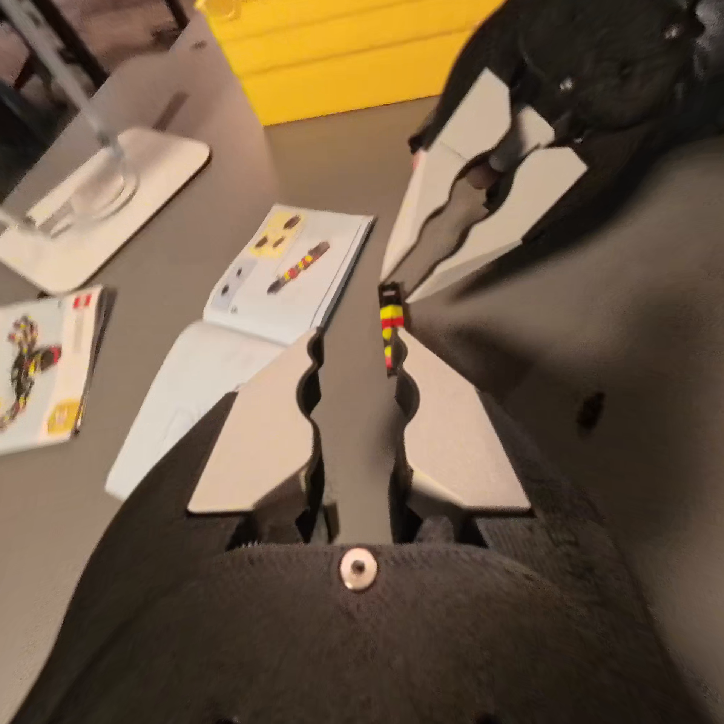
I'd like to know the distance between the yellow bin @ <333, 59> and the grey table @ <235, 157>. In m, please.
approx 0.139 meters
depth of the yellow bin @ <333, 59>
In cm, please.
It's 29.5 centimeters away.
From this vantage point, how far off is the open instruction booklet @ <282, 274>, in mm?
255 millimeters.
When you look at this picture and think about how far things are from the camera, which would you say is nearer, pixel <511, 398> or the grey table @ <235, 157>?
Pixel <511, 398> sits closer.
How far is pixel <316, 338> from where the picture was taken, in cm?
12.2 centimeters, roughly.
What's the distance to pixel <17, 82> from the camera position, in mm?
Depth: 2088 millimeters.
